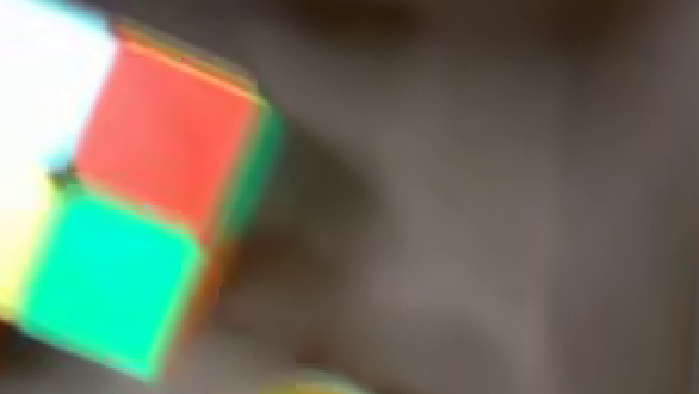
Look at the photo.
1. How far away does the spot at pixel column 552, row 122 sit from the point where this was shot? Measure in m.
0.176
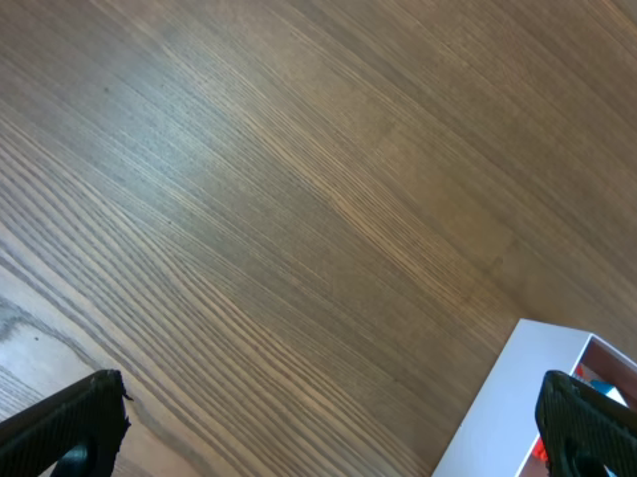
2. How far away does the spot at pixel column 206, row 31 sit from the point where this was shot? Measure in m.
0.386
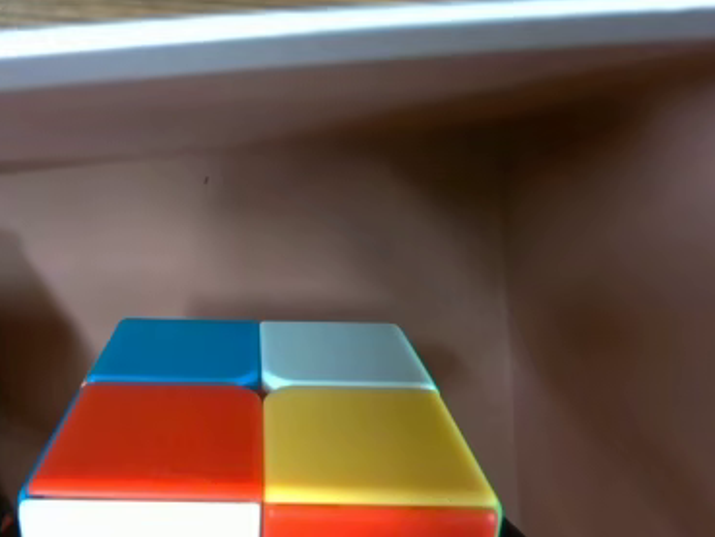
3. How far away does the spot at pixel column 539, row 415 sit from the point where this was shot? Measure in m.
0.158
